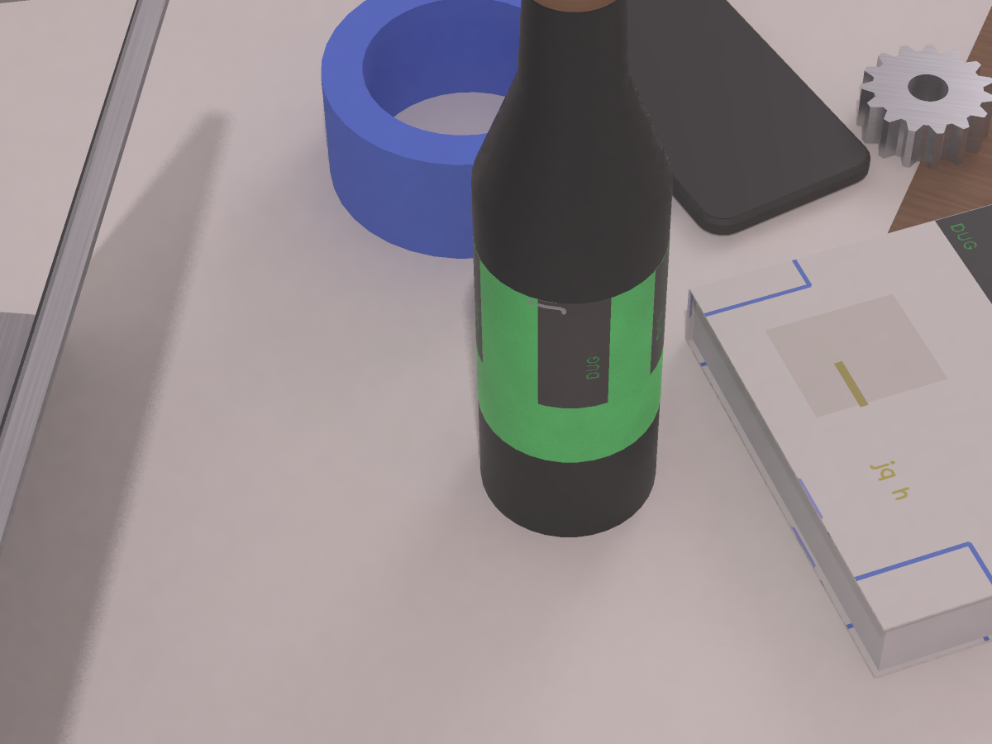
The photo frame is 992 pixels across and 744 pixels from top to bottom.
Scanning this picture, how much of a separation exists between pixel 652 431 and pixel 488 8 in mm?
210

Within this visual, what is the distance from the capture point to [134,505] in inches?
30.99

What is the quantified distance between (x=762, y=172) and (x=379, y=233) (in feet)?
0.479

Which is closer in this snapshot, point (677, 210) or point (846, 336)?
point (846, 336)

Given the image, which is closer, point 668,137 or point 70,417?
point 70,417

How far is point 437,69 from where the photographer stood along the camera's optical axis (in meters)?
0.909

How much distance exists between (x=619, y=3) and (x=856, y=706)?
0.241 m

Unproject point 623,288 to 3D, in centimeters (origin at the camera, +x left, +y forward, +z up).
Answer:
(-3.8, 68.9, 2.5)

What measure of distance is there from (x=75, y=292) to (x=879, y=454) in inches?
11.78

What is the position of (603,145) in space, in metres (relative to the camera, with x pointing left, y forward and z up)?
(-0.030, 0.657, 0.064)

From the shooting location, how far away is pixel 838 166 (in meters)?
0.878

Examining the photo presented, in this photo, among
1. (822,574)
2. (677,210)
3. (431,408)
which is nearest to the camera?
(822,574)

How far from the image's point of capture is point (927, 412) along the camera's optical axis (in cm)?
77.3

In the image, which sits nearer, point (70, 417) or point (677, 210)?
point (70, 417)

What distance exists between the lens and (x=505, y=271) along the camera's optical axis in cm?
68.9

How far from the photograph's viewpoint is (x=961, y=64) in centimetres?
89.8

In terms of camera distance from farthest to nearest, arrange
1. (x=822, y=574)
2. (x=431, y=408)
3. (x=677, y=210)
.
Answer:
(x=677, y=210), (x=431, y=408), (x=822, y=574)

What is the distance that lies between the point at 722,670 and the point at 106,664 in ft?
0.646

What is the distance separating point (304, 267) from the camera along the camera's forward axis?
85.9cm

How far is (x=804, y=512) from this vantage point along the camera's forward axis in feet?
2.507

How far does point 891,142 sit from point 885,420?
157 mm

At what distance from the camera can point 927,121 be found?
0.877 metres

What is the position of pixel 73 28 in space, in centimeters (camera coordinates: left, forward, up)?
(17.2, 94.9, 14.0)
